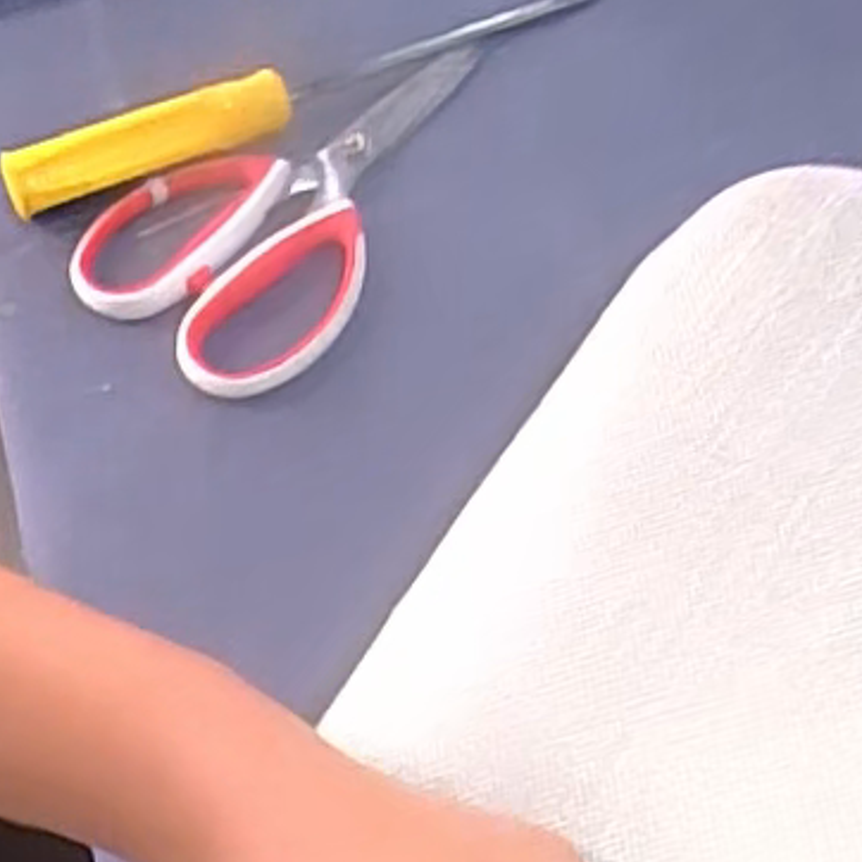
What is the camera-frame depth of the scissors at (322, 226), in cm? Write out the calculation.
Edges: (71, 252), (461, 88)
Physical size across the line of sight: about 15.8 cm
Size in pixels = sqrt((461 - 71)^2 + (252 - 88)^2) = 423 px
Focal length: about 1330 px
Distance = focal length * physical size / size in pixels = 1330 * 15.8 / 423 = 49.7 cm
